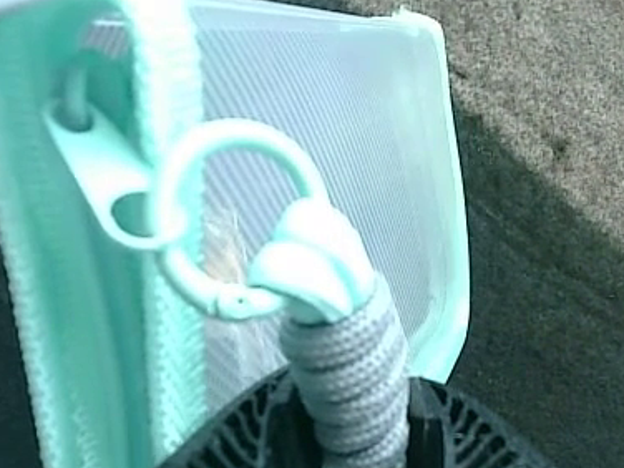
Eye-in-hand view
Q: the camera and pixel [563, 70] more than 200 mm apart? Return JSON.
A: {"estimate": true}
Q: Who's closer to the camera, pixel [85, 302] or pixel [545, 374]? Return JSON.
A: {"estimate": "pixel [85, 302]"}
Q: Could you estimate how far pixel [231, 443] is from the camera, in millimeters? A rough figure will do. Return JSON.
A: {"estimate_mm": 115}
